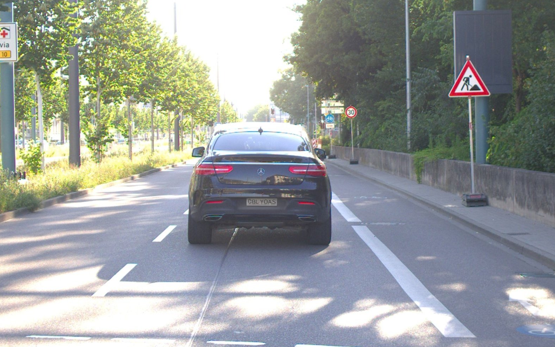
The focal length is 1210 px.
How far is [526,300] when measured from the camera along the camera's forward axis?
39.3 feet

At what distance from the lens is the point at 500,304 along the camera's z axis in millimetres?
11689

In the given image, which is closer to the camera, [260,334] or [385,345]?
[385,345]

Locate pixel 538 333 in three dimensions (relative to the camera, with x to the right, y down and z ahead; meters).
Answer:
(2.15, 1.31, 9.99)

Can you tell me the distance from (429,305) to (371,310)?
69 cm

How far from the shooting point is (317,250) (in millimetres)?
16645

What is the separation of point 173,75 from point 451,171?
3321 centimetres

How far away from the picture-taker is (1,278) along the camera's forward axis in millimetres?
13319

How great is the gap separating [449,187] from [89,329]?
22483 millimetres

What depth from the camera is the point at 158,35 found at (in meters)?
52.4

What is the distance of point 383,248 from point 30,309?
726cm

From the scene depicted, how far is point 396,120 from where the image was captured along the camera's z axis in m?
56.8

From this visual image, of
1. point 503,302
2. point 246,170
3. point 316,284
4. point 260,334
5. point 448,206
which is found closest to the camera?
point 260,334

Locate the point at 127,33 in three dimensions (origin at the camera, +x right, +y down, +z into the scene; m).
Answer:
(-5.31, -4.93, 42.90)

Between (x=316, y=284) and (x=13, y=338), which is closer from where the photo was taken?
(x=13, y=338)

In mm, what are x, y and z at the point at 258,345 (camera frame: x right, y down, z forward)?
(-147, 1295, 9217)

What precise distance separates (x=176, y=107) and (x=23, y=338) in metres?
63.9

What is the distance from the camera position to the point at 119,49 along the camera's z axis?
140ft

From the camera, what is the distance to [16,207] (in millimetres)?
21891

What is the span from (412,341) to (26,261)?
6883mm

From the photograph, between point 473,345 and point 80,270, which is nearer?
point 473,345

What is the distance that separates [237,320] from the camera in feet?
34.2

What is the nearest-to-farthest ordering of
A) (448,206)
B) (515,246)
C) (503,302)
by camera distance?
(503,302)
(515,246)
(448,206)
